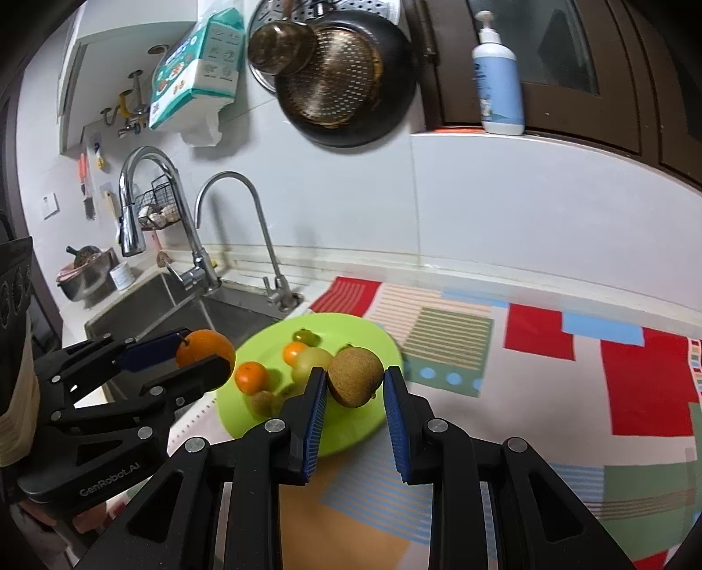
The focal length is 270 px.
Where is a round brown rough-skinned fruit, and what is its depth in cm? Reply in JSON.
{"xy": [356, 379], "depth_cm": 11.2}
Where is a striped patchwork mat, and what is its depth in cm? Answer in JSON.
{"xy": [549, 351], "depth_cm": 27.5}
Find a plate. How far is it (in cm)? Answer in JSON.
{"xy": [364, 421], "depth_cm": 23.5}
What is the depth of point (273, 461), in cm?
6.7
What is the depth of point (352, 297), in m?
0.439
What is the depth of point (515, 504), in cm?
4.4
